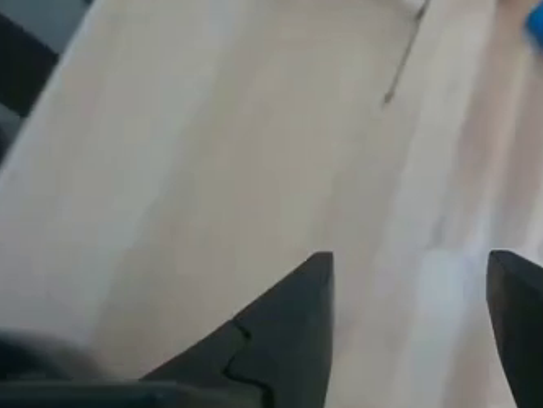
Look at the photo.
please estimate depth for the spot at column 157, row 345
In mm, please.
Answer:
It's 310 millimeters away.
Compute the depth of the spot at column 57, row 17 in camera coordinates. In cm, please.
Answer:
141.6 centimeters from the camera.
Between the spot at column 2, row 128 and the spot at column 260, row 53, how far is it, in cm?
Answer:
Close to 126.6 centimeters.
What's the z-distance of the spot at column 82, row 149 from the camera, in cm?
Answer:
It's 33.4 centimeters away.
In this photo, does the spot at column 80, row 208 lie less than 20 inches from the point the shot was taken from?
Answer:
Yes
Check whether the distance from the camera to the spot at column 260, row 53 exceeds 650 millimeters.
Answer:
No
